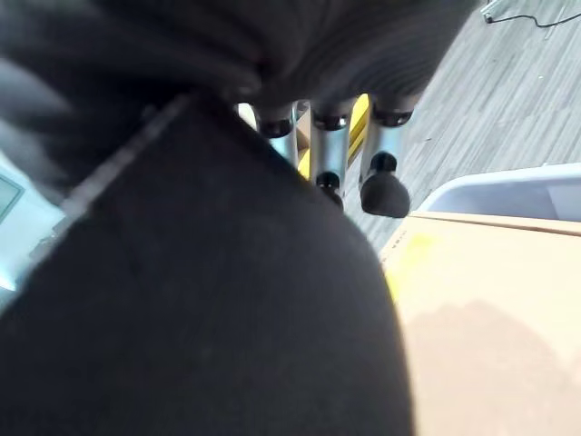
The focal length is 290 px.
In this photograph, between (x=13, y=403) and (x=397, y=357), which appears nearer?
(x=13, y=403)

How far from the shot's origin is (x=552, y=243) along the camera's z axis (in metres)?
0.207

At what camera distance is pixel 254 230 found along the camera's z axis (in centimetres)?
6.8

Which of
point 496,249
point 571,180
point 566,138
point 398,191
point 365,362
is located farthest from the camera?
point 566,138

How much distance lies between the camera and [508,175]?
35.9 cm

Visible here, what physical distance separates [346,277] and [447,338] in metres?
0.205

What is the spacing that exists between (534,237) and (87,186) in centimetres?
28.7

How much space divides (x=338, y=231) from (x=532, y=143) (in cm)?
120.3

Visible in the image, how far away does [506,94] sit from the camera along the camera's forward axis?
3.719 feet

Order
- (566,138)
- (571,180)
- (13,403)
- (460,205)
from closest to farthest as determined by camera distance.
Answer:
(13,403) < (571,180) < (460,205) < (566,138)

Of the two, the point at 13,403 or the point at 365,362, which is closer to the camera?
the point at 13,403

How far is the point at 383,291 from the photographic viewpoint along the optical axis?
82 mm

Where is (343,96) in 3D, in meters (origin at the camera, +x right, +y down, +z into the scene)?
(0.021, -0.042, 0.088)

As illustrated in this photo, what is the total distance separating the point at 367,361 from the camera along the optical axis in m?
0.071

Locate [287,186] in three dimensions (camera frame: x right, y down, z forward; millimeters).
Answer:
(3, -12, 70)

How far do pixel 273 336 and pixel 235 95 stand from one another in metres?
0.054

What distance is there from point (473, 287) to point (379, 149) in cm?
18.7

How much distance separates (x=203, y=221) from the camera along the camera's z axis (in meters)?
0.063

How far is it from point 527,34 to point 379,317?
1.839 metres

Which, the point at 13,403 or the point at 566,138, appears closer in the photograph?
the point at 13,403

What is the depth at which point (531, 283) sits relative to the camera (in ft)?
0.667

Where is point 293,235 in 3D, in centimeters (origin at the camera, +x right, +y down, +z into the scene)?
(0.4, 0.1, 6.9)

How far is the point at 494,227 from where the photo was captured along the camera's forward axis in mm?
252
